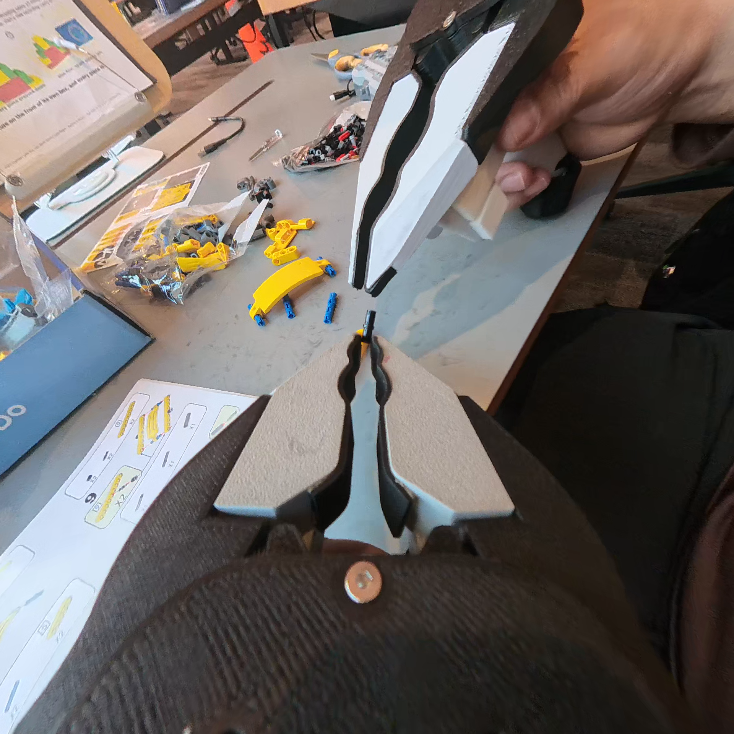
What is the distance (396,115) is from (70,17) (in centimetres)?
55.8

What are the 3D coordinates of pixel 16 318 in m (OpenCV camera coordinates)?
(-0.278, -0.038, 0.244)

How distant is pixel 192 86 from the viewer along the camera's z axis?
12.037 feet

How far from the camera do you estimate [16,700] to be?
13.0cm

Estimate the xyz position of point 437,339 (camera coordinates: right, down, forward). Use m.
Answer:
(0.041, -0.016, 0.179)

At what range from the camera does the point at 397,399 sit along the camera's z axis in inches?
3.70

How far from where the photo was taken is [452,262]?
206mm

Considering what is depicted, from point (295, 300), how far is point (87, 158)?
1.357 ft

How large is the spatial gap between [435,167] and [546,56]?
0.05 metres

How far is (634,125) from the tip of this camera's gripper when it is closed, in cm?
17.8

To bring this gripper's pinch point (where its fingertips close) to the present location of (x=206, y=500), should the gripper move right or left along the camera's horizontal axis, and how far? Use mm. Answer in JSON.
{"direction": "left", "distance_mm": 34}

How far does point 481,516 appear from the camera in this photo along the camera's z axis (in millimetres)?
63

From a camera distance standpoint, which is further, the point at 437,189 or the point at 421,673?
the point at 437,189

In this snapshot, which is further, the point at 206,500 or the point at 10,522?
the point at 10,522

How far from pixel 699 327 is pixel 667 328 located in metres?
0.04

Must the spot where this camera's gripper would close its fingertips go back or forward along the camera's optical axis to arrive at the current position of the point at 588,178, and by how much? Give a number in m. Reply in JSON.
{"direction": "forward", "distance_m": 0.056}

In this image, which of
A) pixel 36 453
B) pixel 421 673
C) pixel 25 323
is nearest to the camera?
pixel 421 673

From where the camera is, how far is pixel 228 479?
0.231 ft

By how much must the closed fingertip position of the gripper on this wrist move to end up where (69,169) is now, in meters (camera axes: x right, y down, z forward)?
(-0.374, -0.234, 0.235)

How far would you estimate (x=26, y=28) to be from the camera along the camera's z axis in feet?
1.20

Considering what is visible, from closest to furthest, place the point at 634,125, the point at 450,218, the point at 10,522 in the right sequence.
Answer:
the point at 450,218, the point at 634,125, the point at 10,522

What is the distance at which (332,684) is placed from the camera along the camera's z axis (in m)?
0.04

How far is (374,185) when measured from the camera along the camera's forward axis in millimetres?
140

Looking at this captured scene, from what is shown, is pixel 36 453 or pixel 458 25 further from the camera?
pixel 36 453

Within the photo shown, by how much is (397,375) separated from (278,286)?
5.94 inches

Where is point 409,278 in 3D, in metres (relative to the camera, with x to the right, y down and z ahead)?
(0.029, -0.060, 0.210)

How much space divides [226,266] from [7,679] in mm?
273
